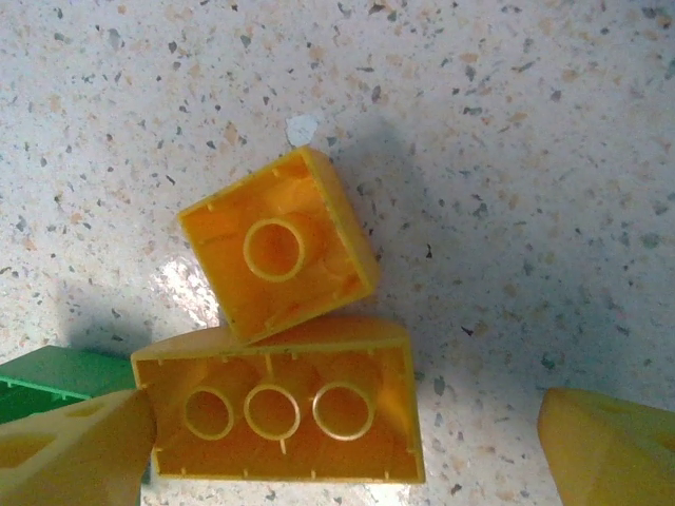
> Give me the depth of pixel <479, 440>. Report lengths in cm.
10 cm
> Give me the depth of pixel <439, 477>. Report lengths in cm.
11 cm
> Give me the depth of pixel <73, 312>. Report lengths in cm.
12 cm
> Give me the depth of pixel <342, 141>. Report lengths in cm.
10 cm
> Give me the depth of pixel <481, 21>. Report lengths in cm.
9 cm
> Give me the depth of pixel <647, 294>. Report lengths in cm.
9 cm
